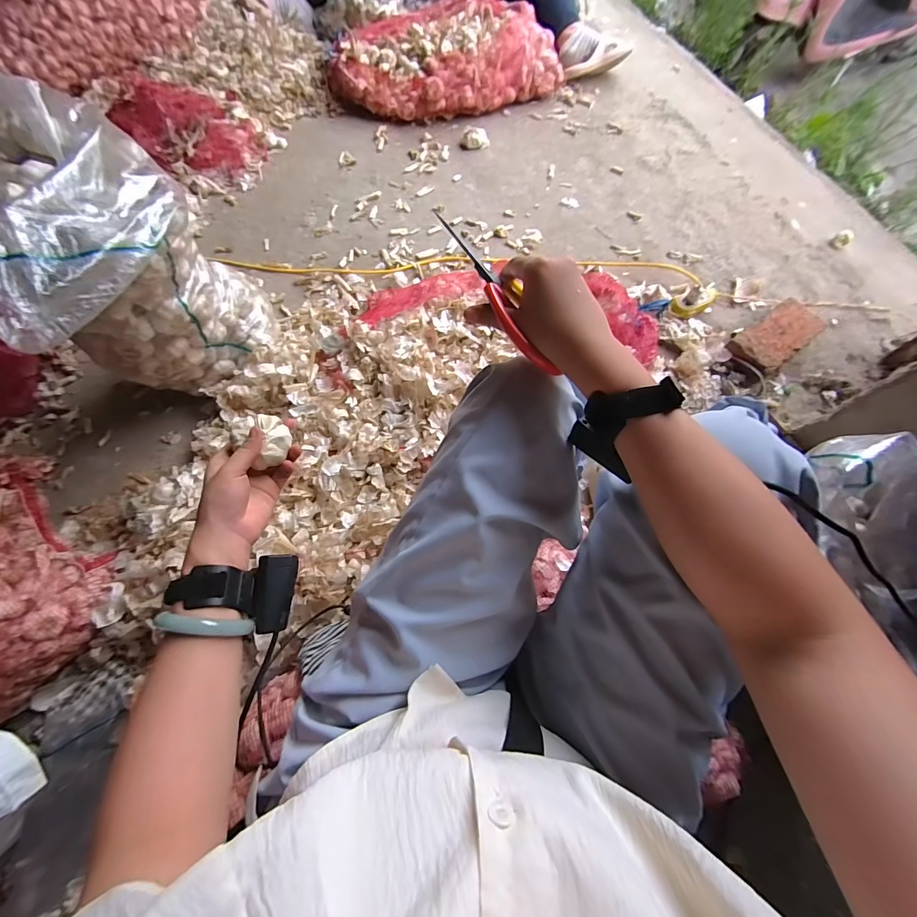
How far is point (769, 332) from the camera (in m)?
0.885
